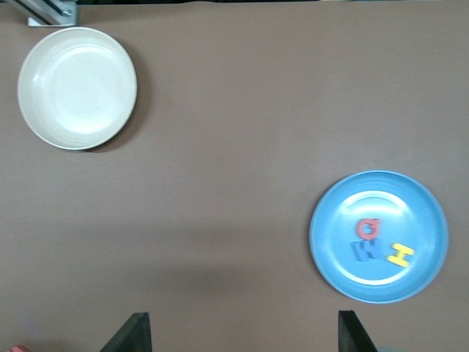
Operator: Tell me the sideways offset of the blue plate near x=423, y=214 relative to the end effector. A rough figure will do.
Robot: Should be 0.25 m right.
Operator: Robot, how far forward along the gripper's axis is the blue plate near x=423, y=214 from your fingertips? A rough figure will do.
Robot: Roughly 0.31 m.
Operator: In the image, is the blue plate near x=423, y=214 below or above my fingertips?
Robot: In the image, the blue plate near x=423, y=214 is above the fingertips.
